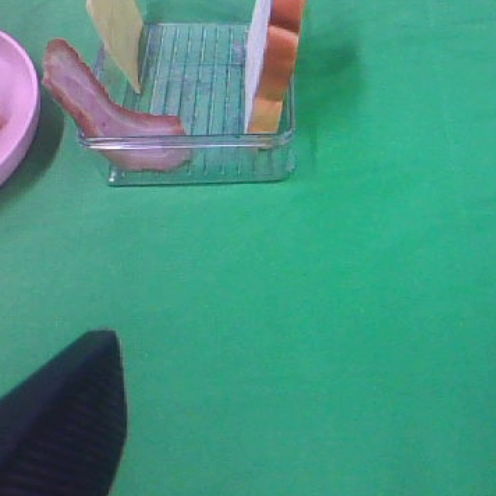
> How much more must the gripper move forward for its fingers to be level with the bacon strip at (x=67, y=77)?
approximately 316 millimetres
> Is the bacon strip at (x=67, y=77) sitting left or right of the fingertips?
left
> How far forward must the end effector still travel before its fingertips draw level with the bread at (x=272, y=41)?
approximately 318 millimetres
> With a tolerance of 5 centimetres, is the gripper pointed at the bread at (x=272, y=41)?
yes
